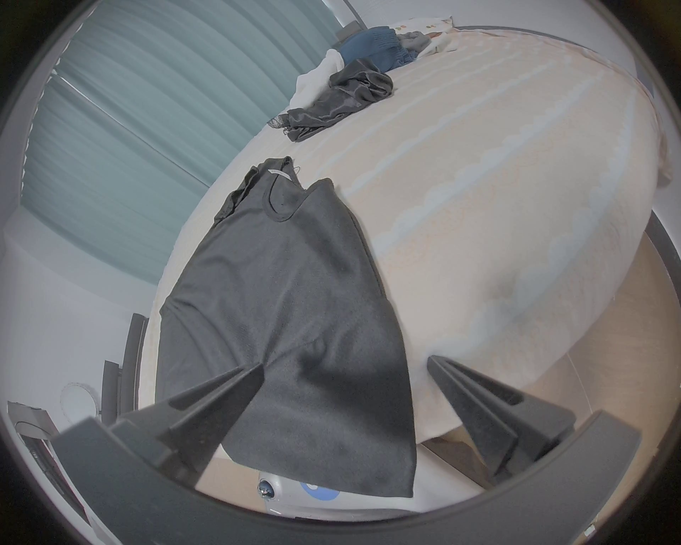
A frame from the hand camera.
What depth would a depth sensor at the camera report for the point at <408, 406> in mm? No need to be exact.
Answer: about 75 mm
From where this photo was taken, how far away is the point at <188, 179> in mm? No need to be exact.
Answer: about 1202 mm
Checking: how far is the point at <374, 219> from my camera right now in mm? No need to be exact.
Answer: about 132 mm
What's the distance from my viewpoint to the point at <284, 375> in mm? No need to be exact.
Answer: about 110 mm
